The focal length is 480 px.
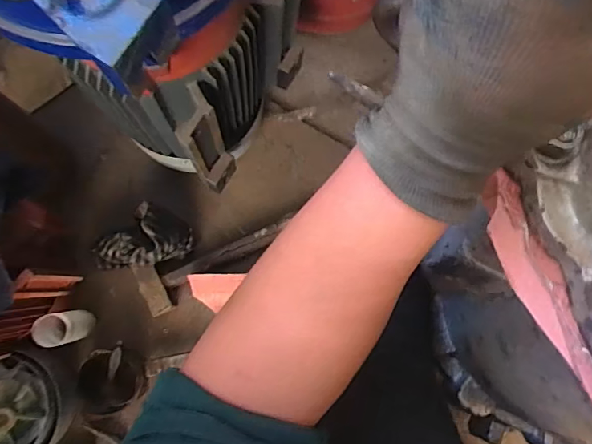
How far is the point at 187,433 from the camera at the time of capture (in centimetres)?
27.6

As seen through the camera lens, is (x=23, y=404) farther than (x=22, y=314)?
Yes

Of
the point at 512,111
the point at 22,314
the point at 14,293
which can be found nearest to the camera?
the point at 512,111

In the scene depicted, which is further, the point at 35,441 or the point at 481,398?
the point at 35,441

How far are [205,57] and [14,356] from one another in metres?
0.555

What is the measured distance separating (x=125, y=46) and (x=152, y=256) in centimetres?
51.9

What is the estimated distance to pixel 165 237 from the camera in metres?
0.768

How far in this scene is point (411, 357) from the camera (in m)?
0.498

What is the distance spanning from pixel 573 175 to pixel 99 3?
1.010 ft

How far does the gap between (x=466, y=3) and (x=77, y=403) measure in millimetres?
826

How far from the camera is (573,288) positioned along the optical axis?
29.1 centimetres

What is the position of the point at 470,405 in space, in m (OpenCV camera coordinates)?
(0.207, 0.218, 0.568)

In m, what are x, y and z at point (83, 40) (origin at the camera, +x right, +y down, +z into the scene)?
(-0.127, -0.108, 0.285)

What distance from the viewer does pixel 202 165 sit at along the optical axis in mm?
636

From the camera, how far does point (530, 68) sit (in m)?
0.159

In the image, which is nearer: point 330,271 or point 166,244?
point 330,271

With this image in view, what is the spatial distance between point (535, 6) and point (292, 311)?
189 mm

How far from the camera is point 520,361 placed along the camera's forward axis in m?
0.452

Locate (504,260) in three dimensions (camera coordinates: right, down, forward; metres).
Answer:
(0.132, 0.024, 0.303)

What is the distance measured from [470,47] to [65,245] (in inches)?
29.88

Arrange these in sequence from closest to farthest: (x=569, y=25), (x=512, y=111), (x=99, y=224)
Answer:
1. (x=569, y=25)
2. (x=512, y=111)
3. (x=99, y=224)

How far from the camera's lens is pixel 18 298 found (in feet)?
1.931

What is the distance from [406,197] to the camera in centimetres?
22.3
